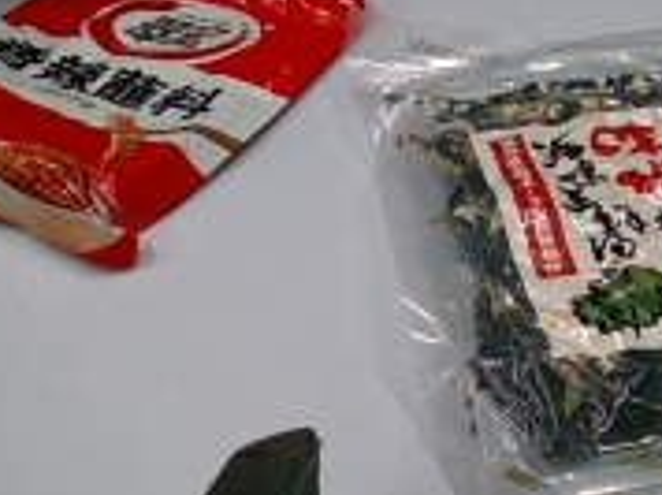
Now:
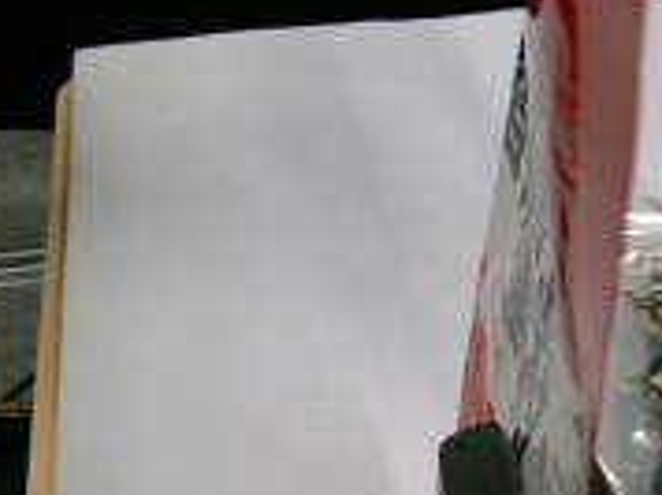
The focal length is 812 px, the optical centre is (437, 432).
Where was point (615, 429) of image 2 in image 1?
[422, 271]
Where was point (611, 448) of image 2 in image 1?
[422, 291]
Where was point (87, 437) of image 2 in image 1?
out of view
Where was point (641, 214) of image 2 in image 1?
[411, 60]
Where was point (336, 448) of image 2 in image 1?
[122, 365]
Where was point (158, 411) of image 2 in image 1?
out of view
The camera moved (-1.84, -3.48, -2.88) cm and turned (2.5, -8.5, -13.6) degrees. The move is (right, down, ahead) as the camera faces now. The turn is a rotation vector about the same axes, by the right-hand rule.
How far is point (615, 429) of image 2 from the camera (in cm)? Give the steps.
Same point in image 1: (422, 271)
Lens distortion: small
Corrected for the turn = (422, 271) rotated by (-2.5, 8.5, 13.6) degrees = (576, 321)
Shift in y = 321 - 429 = -108 px
Pixels from centre = 321 - 432 = -111 px
Depth = (focal length * move down - pixels from centre * move ahead) / shift = (812 * (-3.48) - (-111) * (-2.88)) / (-108) = (-2825.76 - 319.68) / (-108) = -3145.44 / (-108) = 29.1 cm
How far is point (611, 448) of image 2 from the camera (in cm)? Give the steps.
Same point in image 1: (422, 291)
Lens distortion: small
Corrected for the turn = (422, 291) rotated by (-2.5, 8.5, 13.6) degrees = (571, 340)
Shift in y = 340 - 448 = -108 px
Pixels from centre = 340 - 432 = -92 px
Depth = (focal length * move down - pixels from centre * move ahead) / shift = (812 * (-3.48) - (-92) * (-2.88)) / (-108) = (-2825.76 - 264.96) / (-108) = -3090.72 / (-108) = 28.6 cm
